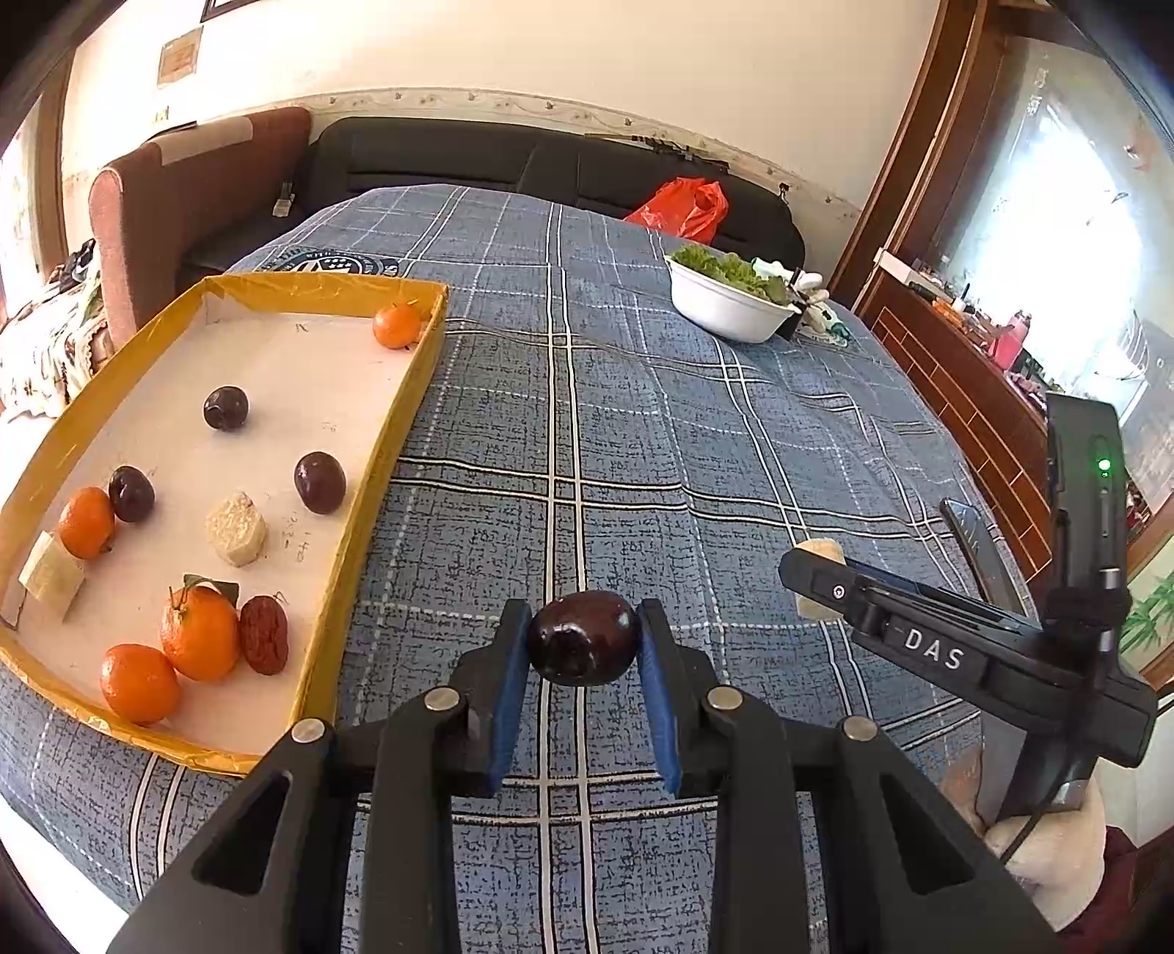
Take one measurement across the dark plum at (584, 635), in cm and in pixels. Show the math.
True size ~ 2.5 cm
Edges: (584, 591), (584, 687)
Apparent size = 687 - 591 = 96 px
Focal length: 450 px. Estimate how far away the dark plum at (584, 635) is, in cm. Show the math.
Distance = focal length * true size / apparent size = 450 * 2.5 / 96 = 11.7 cm
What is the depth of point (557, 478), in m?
0.25
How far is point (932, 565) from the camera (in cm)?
28.4
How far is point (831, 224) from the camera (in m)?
1.49
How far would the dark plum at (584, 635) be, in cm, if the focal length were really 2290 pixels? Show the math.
Distance = focal length * true size / apparent size = 2290 * 2.5 / 96 = 59.6 cm
